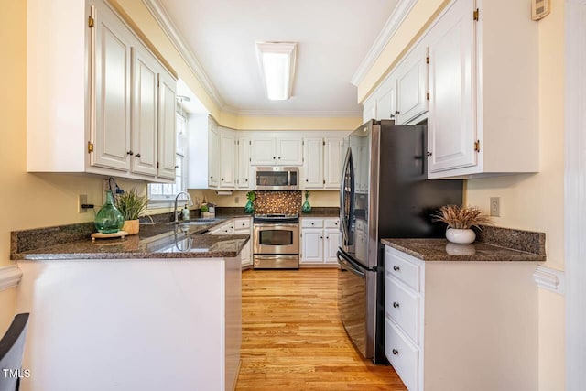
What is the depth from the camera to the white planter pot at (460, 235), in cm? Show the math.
Edges: (445, 235), (476, 237)
Actual span parallel to the image plane ≈ 18.8 cm
Apparent span = sqrt((476 - 445)^2 + (237 - 235)^2) = 31 px
Focal length ≈ 260 px
Depth = focal length * actual span / apparent span = 260 * 18.8 / 31 = 157.7 cm
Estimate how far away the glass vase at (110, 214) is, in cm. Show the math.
Edges: (110, 190), (97, 232)
Actual span parallel to the image plane ≈ 28.2 cm
Apparent span = sqrt((110 - 97)^2 + (232 - 190)^2) = 44 px
Depth = focal length * actual span / apparent span = 260 * 28.2 / 44 = 166.6 cm
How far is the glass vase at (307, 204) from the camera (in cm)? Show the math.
Edges: (306, 192), (306, 213)
Actual span parallel to the image plane ≈ 37.7 cm
Apparent span = 213 - 192 = 21 px
Depth = focal length * actual span / apparent span = 260 * 37.7 / 21 = 466.8 cm
